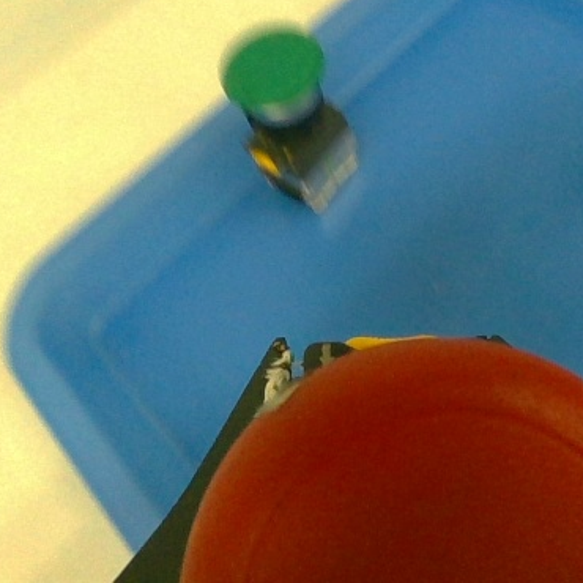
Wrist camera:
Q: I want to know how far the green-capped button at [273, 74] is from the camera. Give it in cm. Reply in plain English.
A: From the viewpoint of this photo, the green-capped button at [273, 74] is 22.1 cm away.
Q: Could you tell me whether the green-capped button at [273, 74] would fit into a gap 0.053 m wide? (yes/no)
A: Yes.
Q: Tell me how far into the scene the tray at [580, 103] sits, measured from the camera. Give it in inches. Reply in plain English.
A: The tray at [580, 103] has a depth from the camera of 11.1 in.
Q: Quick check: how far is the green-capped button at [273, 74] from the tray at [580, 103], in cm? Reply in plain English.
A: The actual distance between the green-capped button at [273, 74] and the tray at [580, 103] is close to 14.4 cm.
